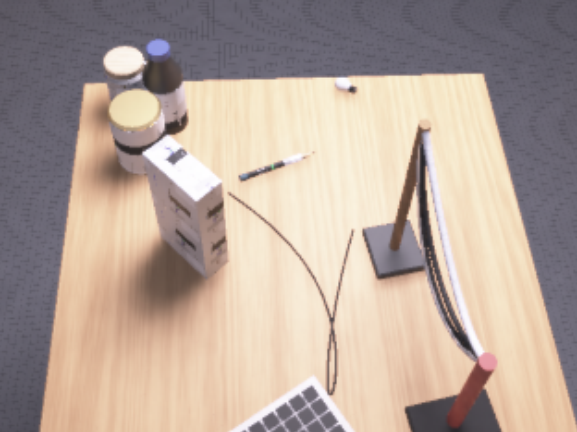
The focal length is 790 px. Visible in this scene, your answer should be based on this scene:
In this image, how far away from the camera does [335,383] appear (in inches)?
39.18

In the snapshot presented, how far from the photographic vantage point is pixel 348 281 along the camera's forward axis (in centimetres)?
107.2

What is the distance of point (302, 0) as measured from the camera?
267.8cm

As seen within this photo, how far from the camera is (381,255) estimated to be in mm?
1077

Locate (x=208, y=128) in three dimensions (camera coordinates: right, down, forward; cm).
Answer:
(-12.2, -13.4, 120.5)

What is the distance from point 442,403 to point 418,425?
1.62 inches

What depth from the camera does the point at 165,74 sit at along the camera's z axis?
109.4 centimetres

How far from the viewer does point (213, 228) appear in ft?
3.23

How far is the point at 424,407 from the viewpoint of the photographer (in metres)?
0.97

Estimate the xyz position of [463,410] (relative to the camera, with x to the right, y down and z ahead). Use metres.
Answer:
(0.197, 0.218, 0.905)

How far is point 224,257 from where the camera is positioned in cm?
106.6
